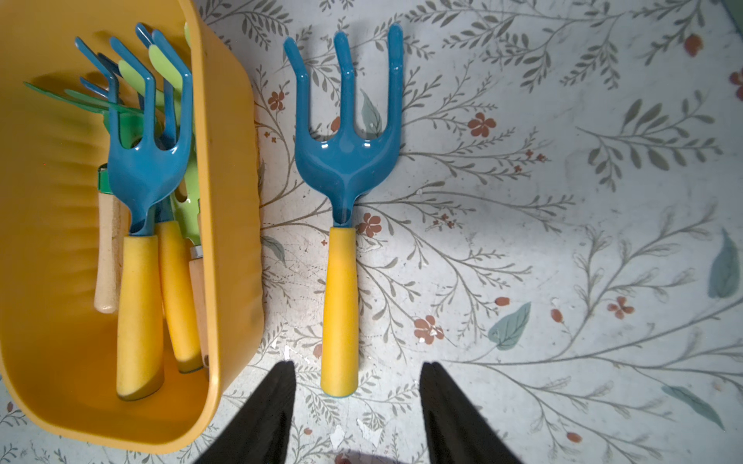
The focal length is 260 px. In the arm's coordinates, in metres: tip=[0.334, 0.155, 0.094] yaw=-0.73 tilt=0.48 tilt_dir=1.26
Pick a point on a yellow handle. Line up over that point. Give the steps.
Yellow handle: at (339, 374)
Where the gripper would land: (389, 303)
Error right in the picture ≈ -0.029 m
Error up in the picture ≈ -0.039 m
Picture right, in the arm's axes = (cos(yaw), sin(yaw)) = (cos(-0.73), sin(-0.73)) = (0.745, -0.667)
Picture up, in the arm's axes = (-sin(yaw), cos(yaw)) = (0.667, 0.745)
Move = error right × picture right + error up × picture up = -0.029 × (0.745, -0.667) + (-0.039) × (0.667, 0.745) = (-0.048, -0.010) m
Target = tip + move = (0.334, 0.155) + (-0.048, -0.010) = (0.286, 0.145) m
Distance to move = √((-0.048)² + (-0.010)²) = 0.049 m
Lined up before moving (within 0.02 m)? 0.049 ≥ 0.02, so no
